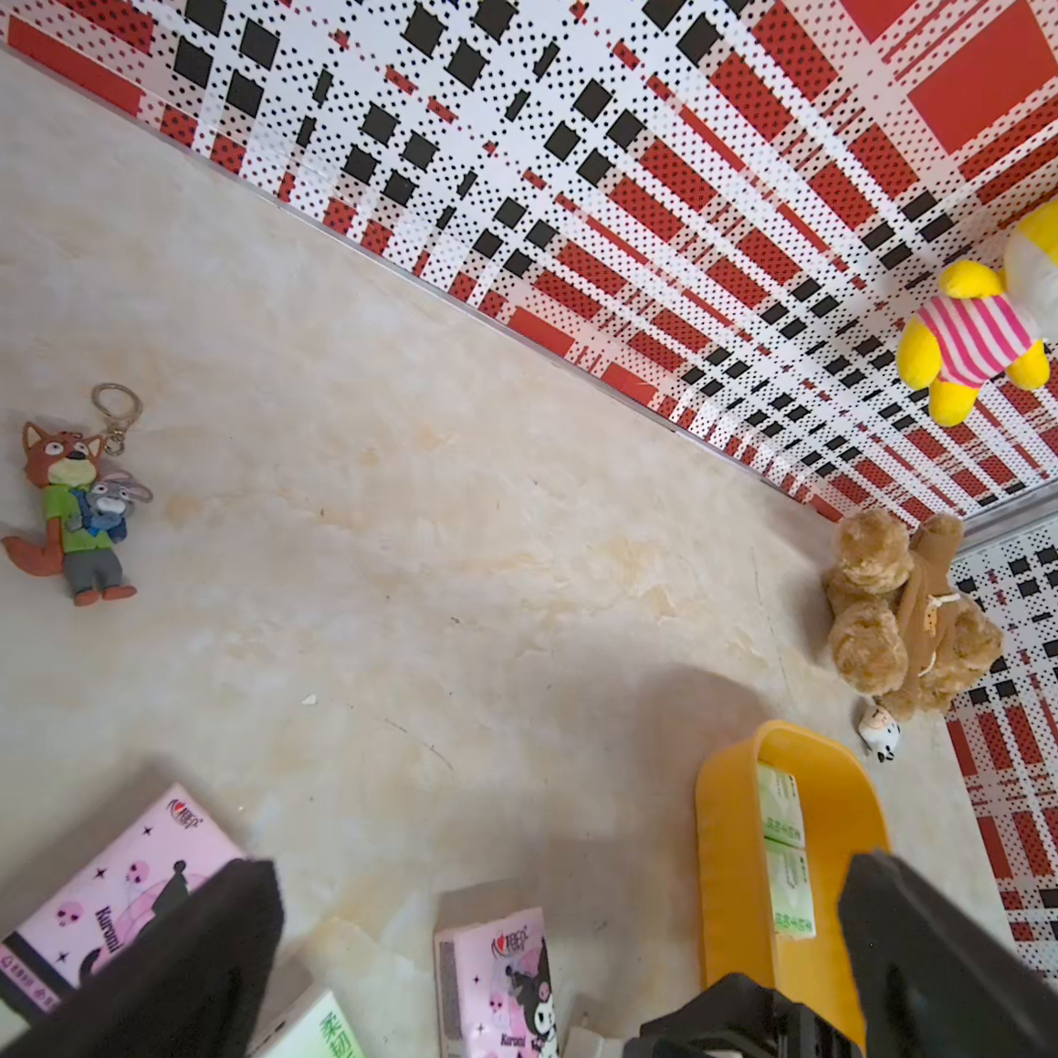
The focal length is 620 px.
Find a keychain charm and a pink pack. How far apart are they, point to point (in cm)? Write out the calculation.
Keychain charm: at (89, 499), depth ≈ 27.3 cm
Pink pack: at (491, 960), depth ≈ 29.7 cm
Offset across the image ≈ 27.2 cm
Depth offset = 29.7 - 27.3 = 2.4 cm
Total distance = sqrt(offset across the image^2 + depth offset^2) = sqrt(27.2^2 + 2.4^2) = 27.3 cm
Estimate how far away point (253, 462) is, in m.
0.346
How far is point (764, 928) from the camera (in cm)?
36.7
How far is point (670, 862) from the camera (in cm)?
42.1
